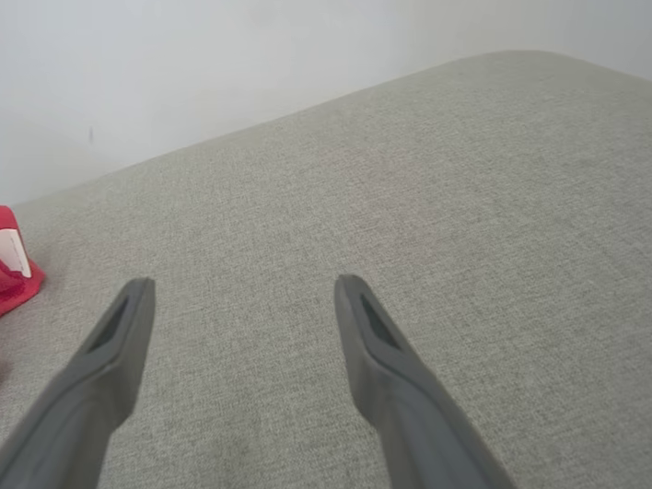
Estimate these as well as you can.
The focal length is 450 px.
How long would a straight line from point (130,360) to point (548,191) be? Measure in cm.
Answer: 22.0 centimeters
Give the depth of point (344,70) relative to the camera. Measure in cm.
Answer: 57.1 centimeters
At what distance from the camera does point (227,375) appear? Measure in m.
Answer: 0.176 meters
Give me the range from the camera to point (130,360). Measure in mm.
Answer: 83 millimeters
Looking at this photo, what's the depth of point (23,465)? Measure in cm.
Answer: 5.6 centimeters
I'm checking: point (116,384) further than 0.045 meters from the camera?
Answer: yes
